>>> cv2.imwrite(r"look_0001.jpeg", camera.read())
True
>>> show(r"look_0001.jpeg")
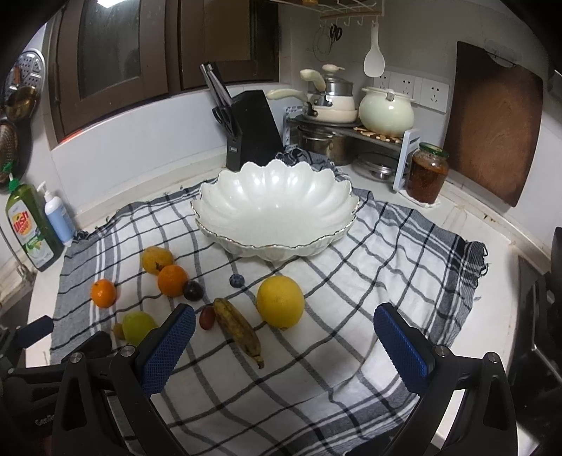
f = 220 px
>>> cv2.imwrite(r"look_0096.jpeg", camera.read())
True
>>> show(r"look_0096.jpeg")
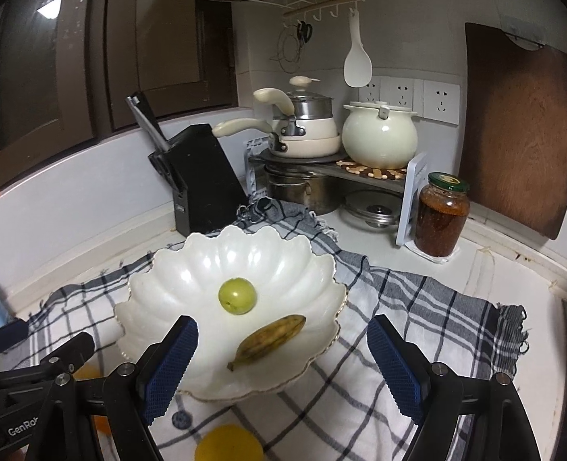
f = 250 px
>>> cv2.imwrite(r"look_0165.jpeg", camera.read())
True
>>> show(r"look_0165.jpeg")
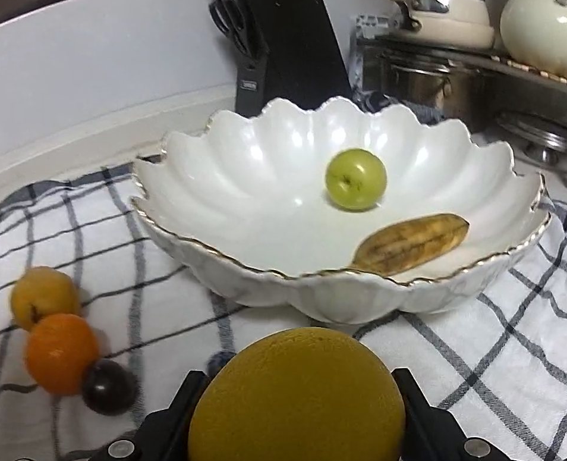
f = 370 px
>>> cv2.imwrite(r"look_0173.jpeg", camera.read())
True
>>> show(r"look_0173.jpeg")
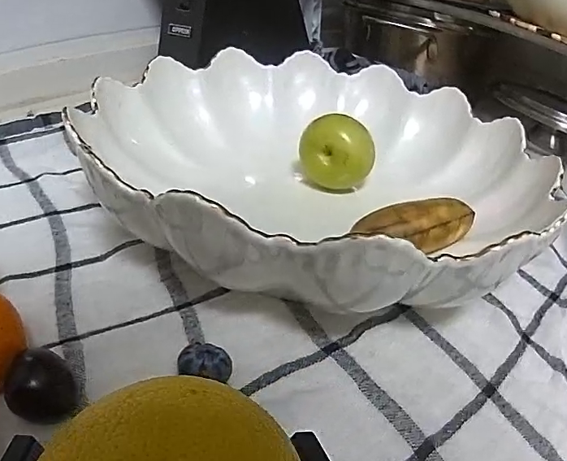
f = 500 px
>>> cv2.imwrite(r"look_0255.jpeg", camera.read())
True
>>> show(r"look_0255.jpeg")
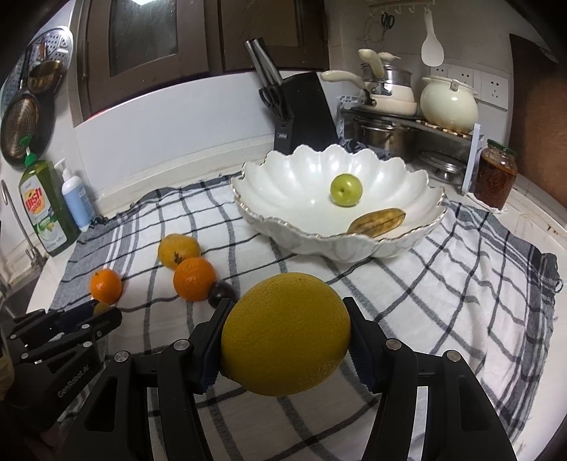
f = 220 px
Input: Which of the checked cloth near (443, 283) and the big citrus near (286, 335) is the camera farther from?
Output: The checked cloth.
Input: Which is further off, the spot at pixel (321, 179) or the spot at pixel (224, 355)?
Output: The spot at pixel (321, 179).
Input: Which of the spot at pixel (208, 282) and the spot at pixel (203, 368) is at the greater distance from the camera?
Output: The spot at pixel (208, 282).
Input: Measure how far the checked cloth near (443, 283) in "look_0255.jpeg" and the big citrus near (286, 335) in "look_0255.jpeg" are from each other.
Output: Roughly 215mm.
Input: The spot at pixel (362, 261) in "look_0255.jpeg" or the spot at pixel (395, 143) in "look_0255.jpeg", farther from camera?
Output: The spot at pixel (395, 143) in "look_0255.jpeg".
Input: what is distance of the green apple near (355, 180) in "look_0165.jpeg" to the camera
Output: Roughly 268mm.
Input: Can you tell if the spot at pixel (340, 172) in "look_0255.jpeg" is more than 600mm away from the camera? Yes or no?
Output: No.
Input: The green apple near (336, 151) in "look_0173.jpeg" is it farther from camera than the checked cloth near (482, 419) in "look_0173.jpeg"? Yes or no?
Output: Yes.
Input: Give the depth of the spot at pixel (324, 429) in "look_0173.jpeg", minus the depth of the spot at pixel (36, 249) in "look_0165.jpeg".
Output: -120mm.
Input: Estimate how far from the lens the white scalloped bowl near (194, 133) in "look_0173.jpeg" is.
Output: Roughly 356mm.
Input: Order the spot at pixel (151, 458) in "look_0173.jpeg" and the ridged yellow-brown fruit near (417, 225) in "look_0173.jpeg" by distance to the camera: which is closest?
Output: The spot at pixel (151, 458) in "look_0173.jpeg".
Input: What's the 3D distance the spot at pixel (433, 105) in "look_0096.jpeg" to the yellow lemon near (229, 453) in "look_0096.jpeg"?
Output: Roughly 645mm.
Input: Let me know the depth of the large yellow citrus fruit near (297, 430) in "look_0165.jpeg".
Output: Roughly 68mm.
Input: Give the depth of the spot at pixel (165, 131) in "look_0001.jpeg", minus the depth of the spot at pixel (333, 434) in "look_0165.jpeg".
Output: 401mm.
